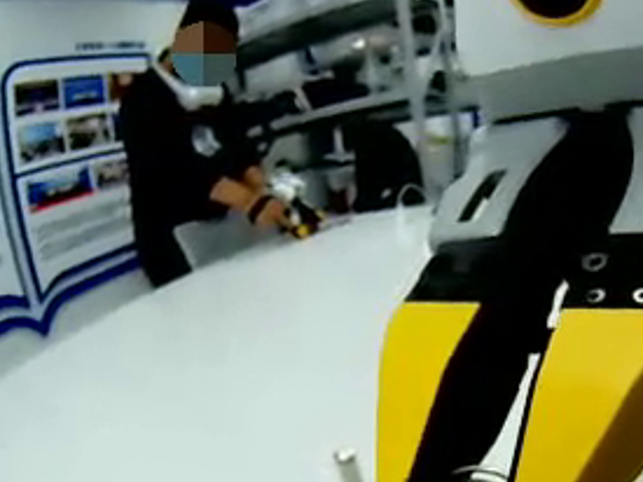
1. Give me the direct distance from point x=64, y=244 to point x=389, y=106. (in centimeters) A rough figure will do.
Approx. 169 cm.
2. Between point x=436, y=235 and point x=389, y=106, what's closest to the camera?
Point x=436, y=235.
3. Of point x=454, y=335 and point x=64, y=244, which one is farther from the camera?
Point x=64, y=244.
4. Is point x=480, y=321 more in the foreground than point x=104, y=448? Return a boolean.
True
